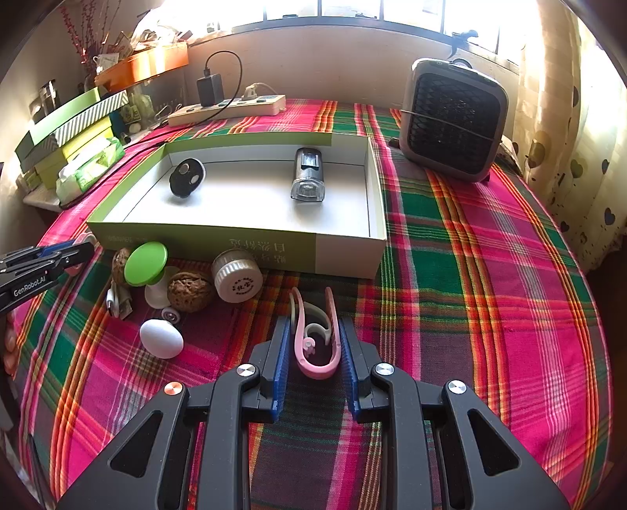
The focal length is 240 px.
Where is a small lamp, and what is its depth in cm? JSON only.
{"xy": [308, 175], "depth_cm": 18.5}
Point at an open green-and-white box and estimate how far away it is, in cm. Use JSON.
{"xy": [196, 243], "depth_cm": 13.8}
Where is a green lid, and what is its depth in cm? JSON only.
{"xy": [146, 262], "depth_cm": 12.0}
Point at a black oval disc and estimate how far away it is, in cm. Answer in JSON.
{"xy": [187, 177], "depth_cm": 20.0}
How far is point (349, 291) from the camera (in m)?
0.143
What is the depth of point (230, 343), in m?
0.122
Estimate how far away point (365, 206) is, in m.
0.192
